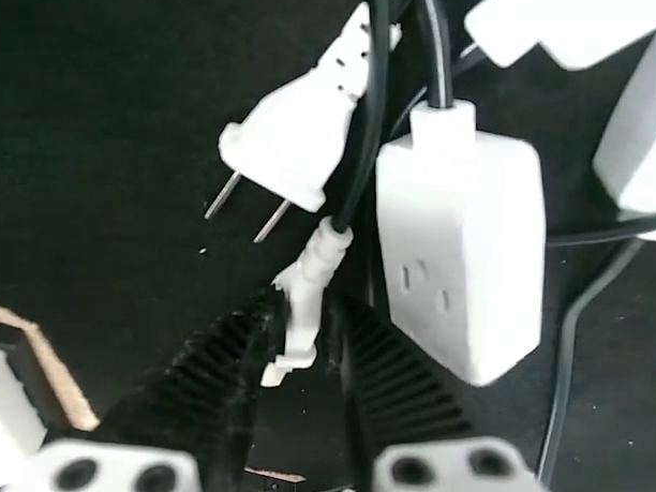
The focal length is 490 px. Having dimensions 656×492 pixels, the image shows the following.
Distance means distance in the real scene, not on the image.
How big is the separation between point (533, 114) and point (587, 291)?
63mm

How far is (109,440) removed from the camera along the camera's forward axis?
0.270 feet

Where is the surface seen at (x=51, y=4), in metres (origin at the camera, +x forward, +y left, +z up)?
(0.083, 0.048, 0.042)

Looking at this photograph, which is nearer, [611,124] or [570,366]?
[611,124]

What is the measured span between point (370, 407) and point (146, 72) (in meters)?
0.076

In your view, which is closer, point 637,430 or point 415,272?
point 415,272

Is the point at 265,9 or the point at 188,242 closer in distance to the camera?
the point at 265,9

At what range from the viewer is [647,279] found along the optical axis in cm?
13.8

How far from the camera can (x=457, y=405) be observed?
0.299 feet

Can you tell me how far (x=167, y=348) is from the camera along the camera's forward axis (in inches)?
5.85

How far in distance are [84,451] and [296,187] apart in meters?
0.058

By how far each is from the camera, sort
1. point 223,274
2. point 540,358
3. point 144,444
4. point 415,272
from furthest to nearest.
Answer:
point 540,358, point 223,274, point 415,272, point 144,444

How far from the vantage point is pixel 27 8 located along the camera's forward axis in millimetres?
83

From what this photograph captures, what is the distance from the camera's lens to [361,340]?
0.109m

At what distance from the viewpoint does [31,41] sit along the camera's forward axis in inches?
3.43

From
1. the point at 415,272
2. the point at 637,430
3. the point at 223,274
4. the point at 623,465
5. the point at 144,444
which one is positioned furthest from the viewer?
the point at 623,465

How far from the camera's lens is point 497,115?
102mm

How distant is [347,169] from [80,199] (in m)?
0.061

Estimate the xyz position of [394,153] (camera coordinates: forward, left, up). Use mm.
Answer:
(94, -13, 18)

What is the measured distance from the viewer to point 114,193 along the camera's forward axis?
0.110 metres

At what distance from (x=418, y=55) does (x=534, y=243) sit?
0.043 meters

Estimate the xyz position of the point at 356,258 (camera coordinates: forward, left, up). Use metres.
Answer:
(0.126, -0.007, -0.003)

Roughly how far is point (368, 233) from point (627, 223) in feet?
0.188
